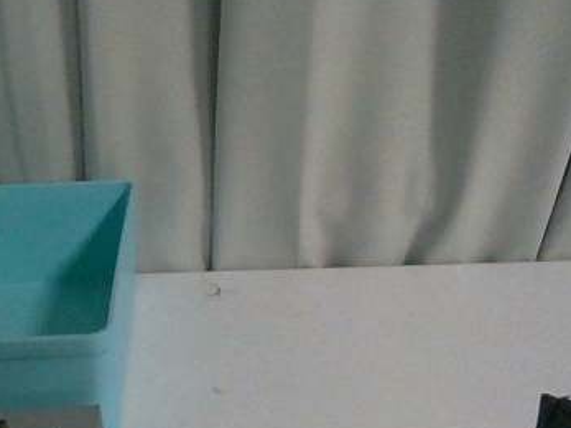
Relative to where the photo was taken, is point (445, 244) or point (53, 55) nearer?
point (53, 55)

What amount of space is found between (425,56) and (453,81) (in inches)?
1.35

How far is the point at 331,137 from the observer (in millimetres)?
586

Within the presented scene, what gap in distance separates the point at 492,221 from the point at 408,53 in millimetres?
186

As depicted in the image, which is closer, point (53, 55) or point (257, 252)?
point (53, 55)

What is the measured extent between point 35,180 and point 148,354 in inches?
7.44

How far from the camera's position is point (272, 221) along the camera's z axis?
61.5 centimetres

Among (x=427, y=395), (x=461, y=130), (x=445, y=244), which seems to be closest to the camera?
(x=427, y=395)

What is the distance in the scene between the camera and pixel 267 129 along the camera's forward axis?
1.854 ft

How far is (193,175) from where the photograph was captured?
0.587m

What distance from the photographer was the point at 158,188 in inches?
23.08

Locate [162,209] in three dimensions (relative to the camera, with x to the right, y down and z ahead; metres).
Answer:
(-0.114, -0.004, 0.598)

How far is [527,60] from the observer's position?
0.563 meters

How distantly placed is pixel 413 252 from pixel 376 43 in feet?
0.699

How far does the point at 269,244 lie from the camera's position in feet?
2.061

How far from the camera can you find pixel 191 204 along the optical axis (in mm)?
601

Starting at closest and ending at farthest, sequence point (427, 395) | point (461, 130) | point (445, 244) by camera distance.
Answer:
point (427, 395), point (461, 130), point (445, 244)

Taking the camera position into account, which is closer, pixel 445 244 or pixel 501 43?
pixel 501 43

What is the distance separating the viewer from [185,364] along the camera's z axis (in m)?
0.503

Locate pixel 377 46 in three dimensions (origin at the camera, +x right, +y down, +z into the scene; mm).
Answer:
(72, -133, 558)

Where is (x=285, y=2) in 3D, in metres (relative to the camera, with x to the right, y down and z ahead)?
(-0.002, -0.158, 0.514)

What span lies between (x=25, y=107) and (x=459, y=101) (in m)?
0.364

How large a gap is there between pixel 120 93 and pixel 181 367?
0.750 feet
